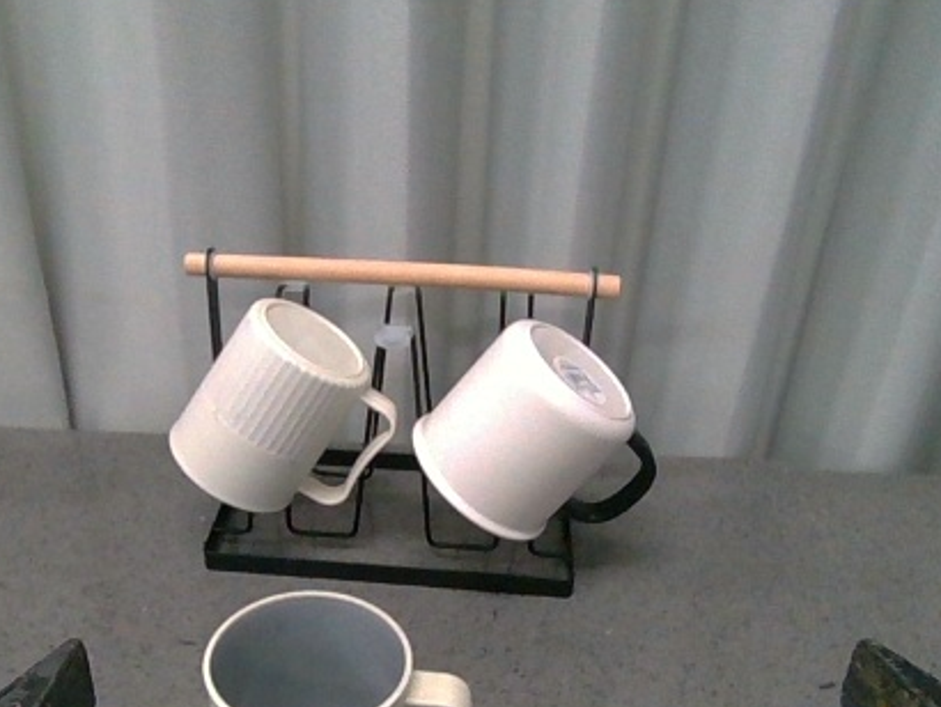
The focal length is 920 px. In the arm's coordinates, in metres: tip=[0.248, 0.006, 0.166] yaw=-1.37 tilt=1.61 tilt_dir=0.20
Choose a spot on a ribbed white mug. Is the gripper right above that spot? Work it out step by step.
Ribbed white mug: at (271, 409)
Going straight down, the gripper lands: below the picture
Offset right in the picture: about -0.065 m
Offset up in the picture: about 0.356 m
Picture right, in the arm's axes = (cos(yaw), sin(yaw)) = (cos(-1.37), sin(-1.37)) = (0.199, -0.980)
Picture up, in the arm's axes = (-sin(yaw), cos(yaw)) = (0.980, 0.199)
Move = offset right * picture right + offset up * picture up = -0.065 * (0.199, -0.980) + 0.356 * (0.980, 0.199) = (0.336, 0.135) m
Goal = tip + move = (0.248, 0.006) + (0.336, 0.135) = (0.584, 0.141) m
Distance to move = sqrt(0.336^2 + 0.135^2) = 0.362 m
Lined up (within 0.02 m)? 0.362 >= 0.02, so no
